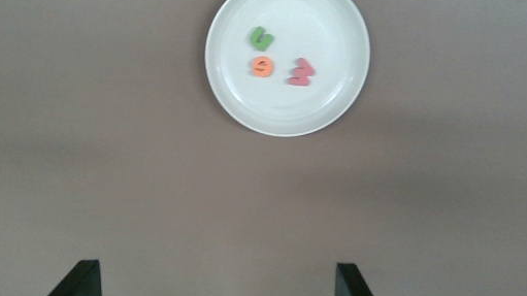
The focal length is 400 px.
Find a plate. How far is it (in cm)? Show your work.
Pixel: (318, 52)
Endpoints: (205, 54), (369, 54)
Size in pixels = 369 − 205 = 164 px
True size ≈ 19.8 cm
Distance = focal length × true size ÷ size in pixels = 400 × 19.8 ÷ 164 = 48.3 cm
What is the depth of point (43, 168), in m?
0.555
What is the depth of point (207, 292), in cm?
61.2
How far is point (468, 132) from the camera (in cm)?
53.2
